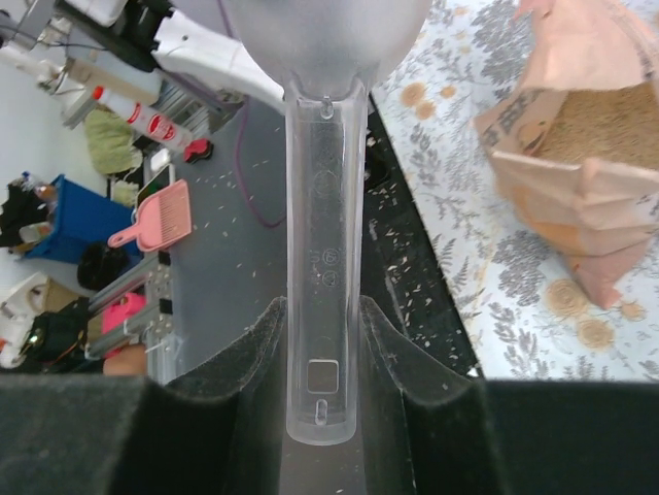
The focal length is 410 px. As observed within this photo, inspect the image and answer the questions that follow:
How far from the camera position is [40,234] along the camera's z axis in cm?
204.0

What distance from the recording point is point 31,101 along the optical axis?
241.8 centimetres

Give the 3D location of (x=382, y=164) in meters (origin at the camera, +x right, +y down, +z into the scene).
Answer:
(0.077, -0.128, 0.592)

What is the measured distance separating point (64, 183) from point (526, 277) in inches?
94.32

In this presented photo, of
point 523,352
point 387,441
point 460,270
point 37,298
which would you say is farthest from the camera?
point 37,298

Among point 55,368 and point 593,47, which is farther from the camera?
point 55,368

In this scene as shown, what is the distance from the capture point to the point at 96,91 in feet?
2.514

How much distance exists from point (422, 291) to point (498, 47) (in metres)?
0.344

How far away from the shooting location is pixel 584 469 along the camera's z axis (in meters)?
0.029

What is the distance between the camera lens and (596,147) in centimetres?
37.4

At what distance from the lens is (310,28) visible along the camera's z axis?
10.2 cm

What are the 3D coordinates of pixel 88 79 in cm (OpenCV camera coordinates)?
(-54.3, -38.6, 89.8)

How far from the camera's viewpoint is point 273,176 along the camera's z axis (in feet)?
2.372

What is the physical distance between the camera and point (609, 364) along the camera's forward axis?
0.377 m

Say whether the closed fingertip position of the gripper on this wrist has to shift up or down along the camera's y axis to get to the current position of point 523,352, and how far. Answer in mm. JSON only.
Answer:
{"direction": "down", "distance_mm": 85}

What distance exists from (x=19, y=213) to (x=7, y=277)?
12.78 inches

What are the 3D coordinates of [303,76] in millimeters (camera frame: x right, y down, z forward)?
(-7, -48, 112)

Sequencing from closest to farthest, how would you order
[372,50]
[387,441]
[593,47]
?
[387,441] < [372,50] < [593,47]

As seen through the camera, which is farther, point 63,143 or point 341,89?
point 63,143

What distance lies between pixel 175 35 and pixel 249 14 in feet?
1.682

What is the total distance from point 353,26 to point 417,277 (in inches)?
17.18

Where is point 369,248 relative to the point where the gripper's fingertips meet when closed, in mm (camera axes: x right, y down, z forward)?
(56, -25, 416)

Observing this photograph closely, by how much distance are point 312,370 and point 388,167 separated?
0.499 metres

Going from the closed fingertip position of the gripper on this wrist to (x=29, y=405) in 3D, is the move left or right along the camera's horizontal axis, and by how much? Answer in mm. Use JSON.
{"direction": "left", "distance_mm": 23}

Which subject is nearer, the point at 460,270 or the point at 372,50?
the point at 372,50

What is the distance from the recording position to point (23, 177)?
2044mm

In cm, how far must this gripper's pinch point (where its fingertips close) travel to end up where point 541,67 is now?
19.3
